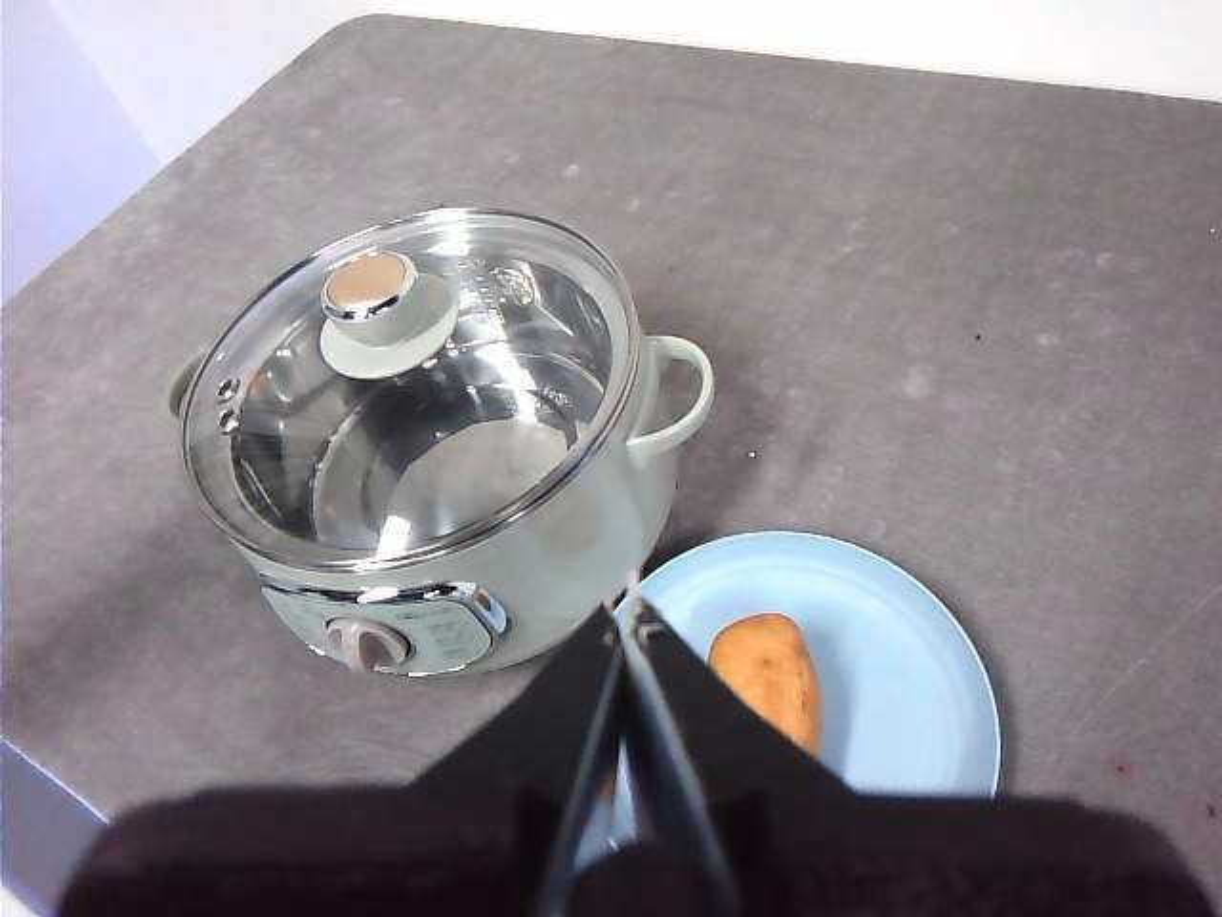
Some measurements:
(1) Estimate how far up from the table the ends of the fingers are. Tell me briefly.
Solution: I'd estimate 32 centimeters.
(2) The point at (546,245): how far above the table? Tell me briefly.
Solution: Its height is 13 centimeters.
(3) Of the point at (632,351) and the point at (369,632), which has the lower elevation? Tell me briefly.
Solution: It's the point at (369,632).
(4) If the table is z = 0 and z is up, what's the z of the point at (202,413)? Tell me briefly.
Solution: Its height is 13 centimeters.
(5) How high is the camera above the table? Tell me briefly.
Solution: The camera is at 44 centimeters.
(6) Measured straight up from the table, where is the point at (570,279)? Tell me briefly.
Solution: It's 12 centimeters up.
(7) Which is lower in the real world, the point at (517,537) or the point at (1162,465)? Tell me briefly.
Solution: The point at (1162,465) is lower.
